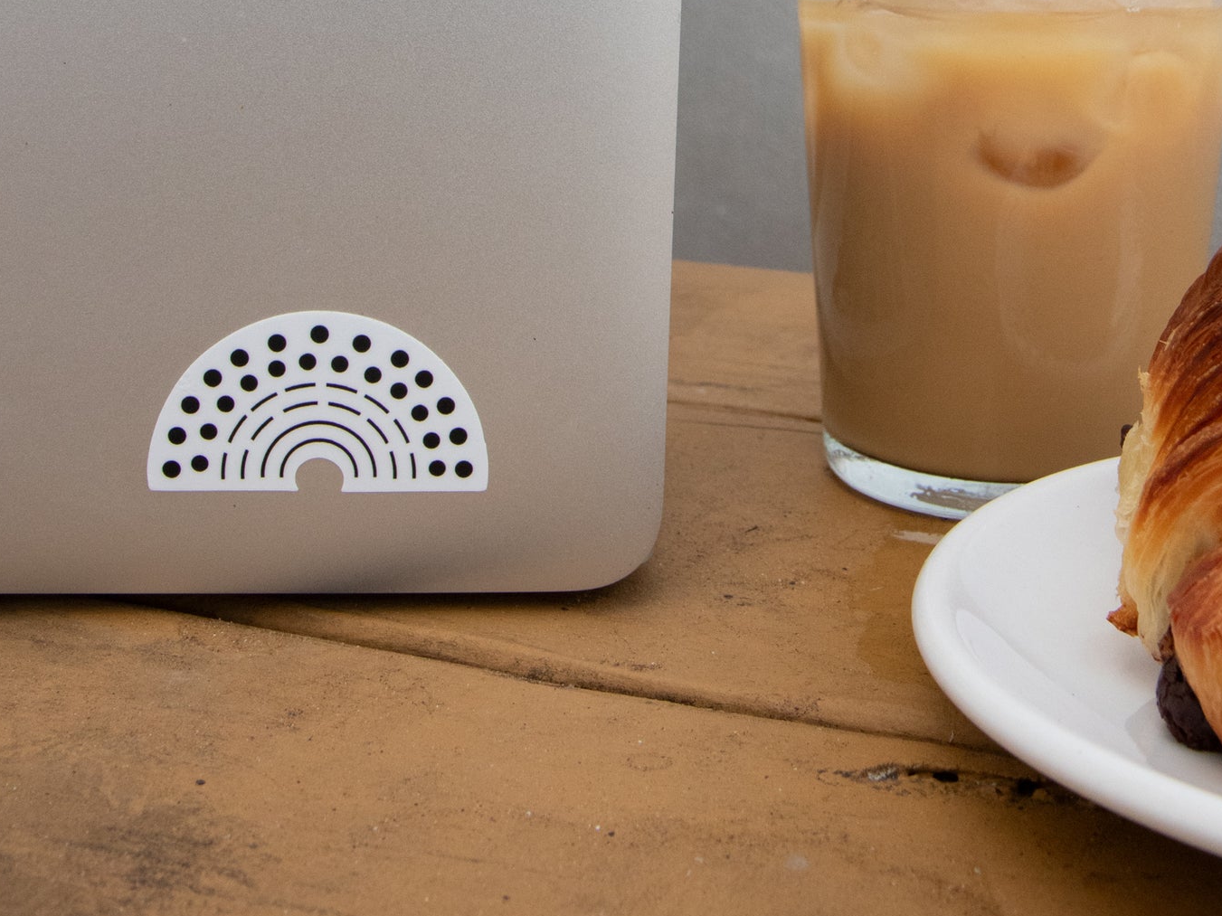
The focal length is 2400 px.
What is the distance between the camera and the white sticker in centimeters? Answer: 37.5cm
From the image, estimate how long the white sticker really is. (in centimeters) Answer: 4.9cm
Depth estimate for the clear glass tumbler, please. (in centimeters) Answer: 42.7cm
